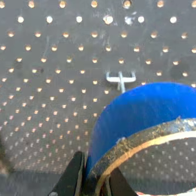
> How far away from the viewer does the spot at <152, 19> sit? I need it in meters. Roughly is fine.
0.15 m.
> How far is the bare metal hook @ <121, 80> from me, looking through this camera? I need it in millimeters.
183 mm.
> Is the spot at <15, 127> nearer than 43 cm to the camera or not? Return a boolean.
True
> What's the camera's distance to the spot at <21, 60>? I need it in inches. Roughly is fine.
7 in.
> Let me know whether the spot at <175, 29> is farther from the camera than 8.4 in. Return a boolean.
False
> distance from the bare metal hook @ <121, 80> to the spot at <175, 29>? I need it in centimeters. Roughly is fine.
7 cm.
